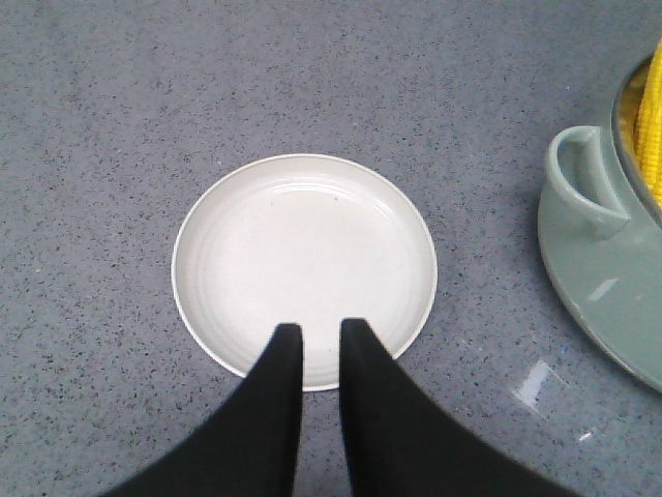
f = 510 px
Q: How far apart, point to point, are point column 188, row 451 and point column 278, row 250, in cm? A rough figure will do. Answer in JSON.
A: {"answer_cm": 34}
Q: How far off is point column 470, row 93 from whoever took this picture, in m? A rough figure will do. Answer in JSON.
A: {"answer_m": 0.52}
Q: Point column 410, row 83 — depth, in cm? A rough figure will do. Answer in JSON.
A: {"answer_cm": 53}
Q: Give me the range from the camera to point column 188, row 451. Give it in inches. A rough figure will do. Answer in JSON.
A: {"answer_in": 3}
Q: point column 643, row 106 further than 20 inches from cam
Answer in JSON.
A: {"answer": false}
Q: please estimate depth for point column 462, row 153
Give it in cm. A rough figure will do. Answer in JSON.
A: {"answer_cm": 48}
